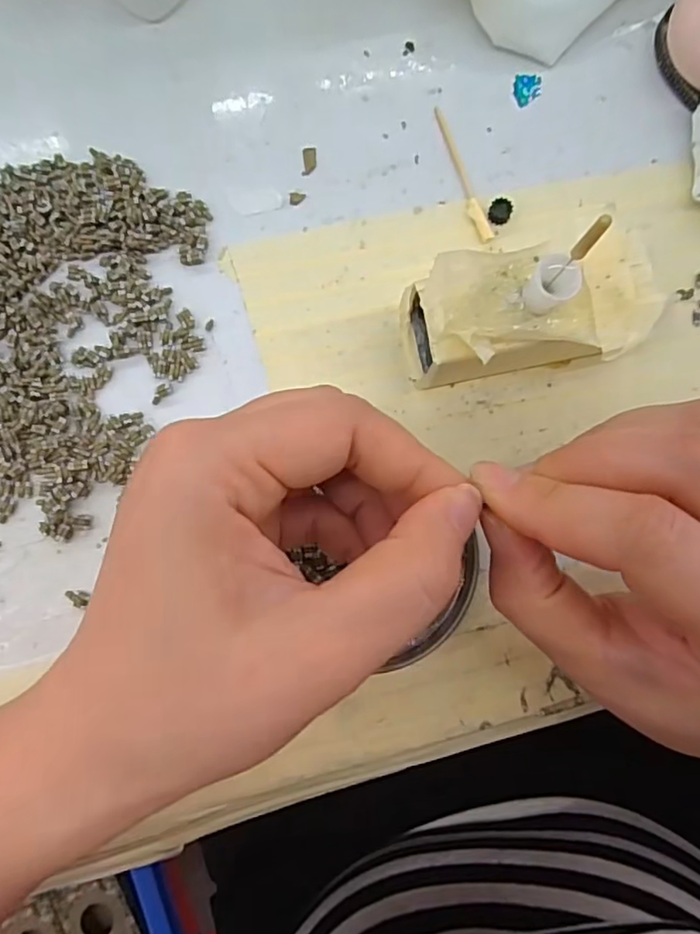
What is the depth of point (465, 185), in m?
0.230
